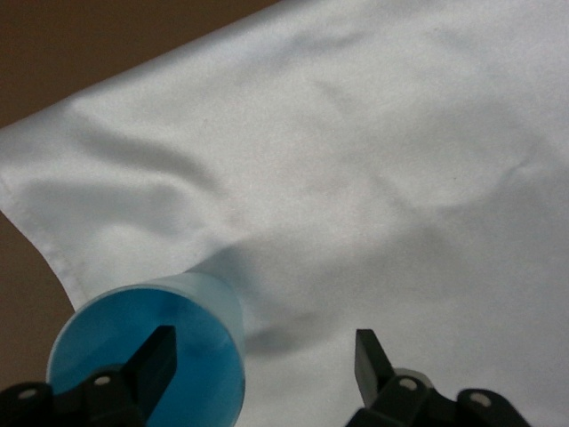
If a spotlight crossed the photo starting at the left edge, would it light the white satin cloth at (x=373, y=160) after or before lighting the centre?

After.

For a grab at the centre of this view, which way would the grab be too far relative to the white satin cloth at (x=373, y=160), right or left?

Left.

